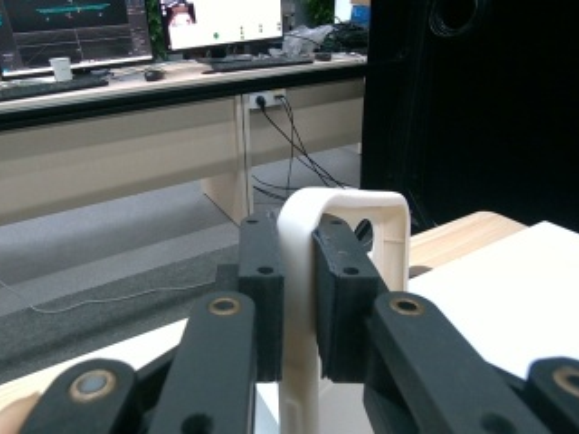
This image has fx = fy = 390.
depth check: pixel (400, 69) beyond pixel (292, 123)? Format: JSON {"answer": false}
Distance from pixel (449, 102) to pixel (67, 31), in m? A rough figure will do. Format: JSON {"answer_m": 1.4}
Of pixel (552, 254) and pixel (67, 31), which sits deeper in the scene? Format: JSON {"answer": "pixel (67, 31)"}
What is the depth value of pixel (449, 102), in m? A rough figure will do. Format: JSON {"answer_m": 1.3}
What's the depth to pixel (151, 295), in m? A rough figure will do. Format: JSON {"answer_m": 1.5}
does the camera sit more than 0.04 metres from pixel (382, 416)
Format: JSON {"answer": true}
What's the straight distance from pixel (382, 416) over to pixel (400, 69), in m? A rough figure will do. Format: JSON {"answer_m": 1.5}
